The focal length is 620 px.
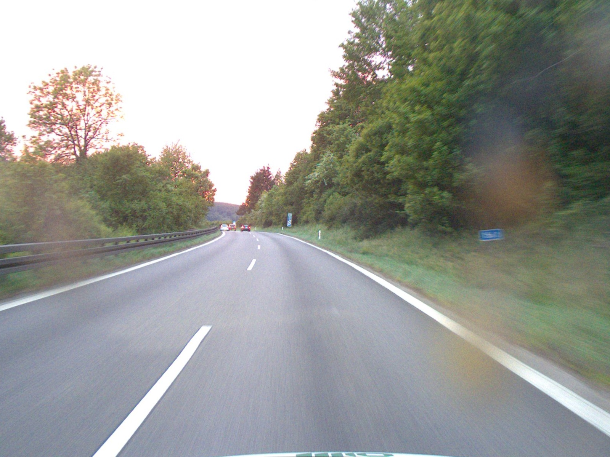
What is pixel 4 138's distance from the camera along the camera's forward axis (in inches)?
2845

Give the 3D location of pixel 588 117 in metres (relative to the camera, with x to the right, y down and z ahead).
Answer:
(8.14, -3.04, 17.55)

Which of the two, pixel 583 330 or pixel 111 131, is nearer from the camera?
pixel 583 330

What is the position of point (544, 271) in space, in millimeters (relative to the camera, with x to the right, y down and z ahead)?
(5474, 945, 14009)

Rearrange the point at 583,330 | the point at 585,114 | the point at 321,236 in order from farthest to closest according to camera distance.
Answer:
the point at 321,236
the point at 585,114
the point at 583,330

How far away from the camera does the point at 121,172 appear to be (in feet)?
184

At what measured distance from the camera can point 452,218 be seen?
92.5ft

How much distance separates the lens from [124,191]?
2220 inches

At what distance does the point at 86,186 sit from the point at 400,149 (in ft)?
125

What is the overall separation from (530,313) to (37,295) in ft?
31.4

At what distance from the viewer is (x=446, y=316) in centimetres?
1039

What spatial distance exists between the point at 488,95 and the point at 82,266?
16.1 m

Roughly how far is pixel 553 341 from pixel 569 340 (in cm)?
19

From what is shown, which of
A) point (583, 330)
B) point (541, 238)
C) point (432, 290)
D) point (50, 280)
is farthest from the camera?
point (541, 238)

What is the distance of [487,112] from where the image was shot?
2372 centimetres

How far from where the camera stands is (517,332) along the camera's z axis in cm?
867

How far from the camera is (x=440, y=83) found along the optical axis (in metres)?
24.2

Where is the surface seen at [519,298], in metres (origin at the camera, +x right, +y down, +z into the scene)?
(3.68, 1.15, 10.53)

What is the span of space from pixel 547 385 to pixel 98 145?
2430 inches

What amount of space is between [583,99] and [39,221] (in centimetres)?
3165

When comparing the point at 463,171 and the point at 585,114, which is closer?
the point at 585,114

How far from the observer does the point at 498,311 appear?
389 inches

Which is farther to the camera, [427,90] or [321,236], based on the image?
[321,236]
